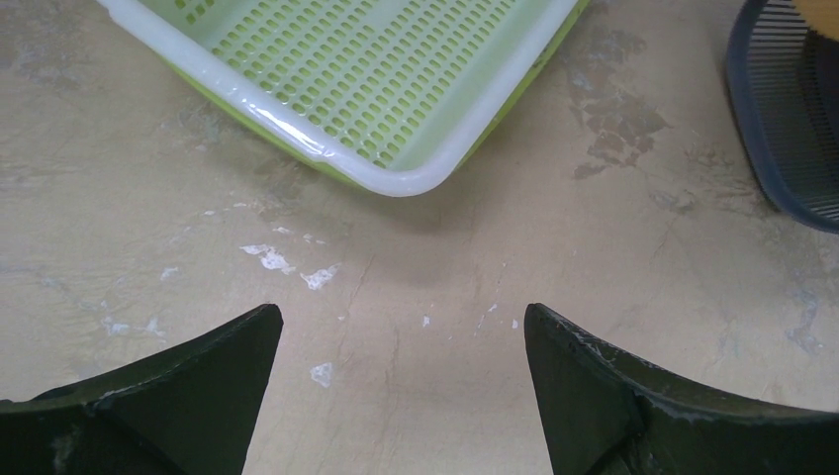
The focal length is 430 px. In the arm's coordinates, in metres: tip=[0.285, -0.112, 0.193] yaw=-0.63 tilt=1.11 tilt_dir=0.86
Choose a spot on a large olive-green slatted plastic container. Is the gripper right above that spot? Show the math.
Large olive-green slatted plastic container: pixel (374, 83)
Where the gripper would land: (377, 335)
Gap right in the image ≈ -0.009 m
Gap up in the image ≈ 0.208 m
Image right, in the arm's axes = (cos(yaw), sin(yaw)) = (cos(-0.63), sin(-0.63)) = (0.808, -0.589)
Image up, in the arm's axes = (-sin(yaw), cos(yaw)) = (0.589, 0.808)
Move = gap right × image right + gap up × image up = -0.009 × (0.808, -0.589) + 0.208 × (0.589, 0.808) = (0.115, 0.173) m
Target = tip + move = (0.285, -0.112) + (0.115, 0.173) = (0.400, 0.061) m
Distance to move = √(0.115² + 0.173²) = 0.208 m
Lined up (within 0.02 m)? 0.208 ≥ 0.02, so no
